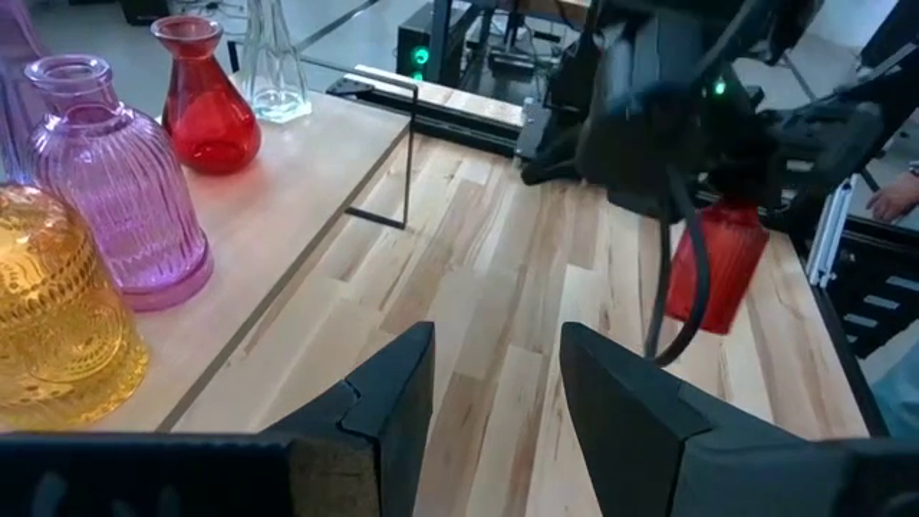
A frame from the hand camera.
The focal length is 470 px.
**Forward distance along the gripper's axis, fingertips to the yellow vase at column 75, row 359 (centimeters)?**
Around 6.9cm to go.

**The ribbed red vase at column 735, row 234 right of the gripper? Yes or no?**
Yes.

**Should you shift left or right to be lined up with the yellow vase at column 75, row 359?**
That's left.

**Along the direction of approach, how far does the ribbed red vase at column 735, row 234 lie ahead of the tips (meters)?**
It's 0.208m.

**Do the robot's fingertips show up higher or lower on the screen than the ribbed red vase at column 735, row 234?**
In the picture, the robot's fingertips appear lower than the ribbed red vase at column 735, row 234.

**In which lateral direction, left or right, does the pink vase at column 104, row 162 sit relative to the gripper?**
Hmm, left.

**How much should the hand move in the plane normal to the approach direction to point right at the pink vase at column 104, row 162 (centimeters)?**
The alignment correction needed for the pink vase at column 104, row 162 in the gripper's own frame is 17.6cm left and 2.6cm up.

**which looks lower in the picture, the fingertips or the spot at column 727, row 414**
In the picture, the spot at column 727, row 414 appears lower than the fingertips.

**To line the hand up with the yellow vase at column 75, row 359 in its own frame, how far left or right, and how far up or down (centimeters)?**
It's 17.1cm left and 4.8cm down in the gripper's frame.

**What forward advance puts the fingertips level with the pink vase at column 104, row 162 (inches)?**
Close to 4.7in.

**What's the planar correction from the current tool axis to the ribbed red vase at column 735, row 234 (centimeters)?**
Shift 17.6cm right and 3.5cm down.

